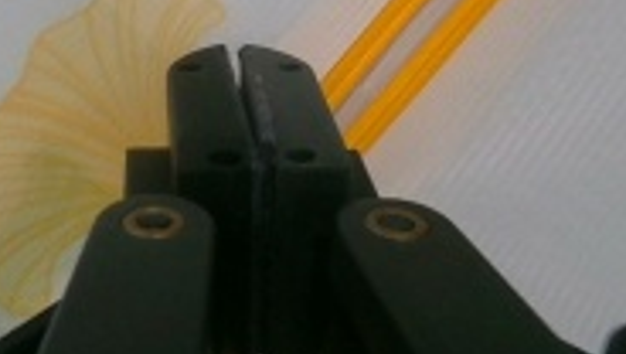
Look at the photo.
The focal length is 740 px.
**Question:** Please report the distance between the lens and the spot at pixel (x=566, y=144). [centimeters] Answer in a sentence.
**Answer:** From the viewpoint of this photo, the spot at pixel (x=566, y=144) is 12.5 cm away.

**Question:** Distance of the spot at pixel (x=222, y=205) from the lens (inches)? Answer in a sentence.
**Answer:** The range from the camera to the spot at pixel (x=222, y=205) is 3.1 in.

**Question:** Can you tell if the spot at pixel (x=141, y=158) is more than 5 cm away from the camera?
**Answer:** yep

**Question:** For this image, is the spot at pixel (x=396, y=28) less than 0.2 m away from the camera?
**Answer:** yep

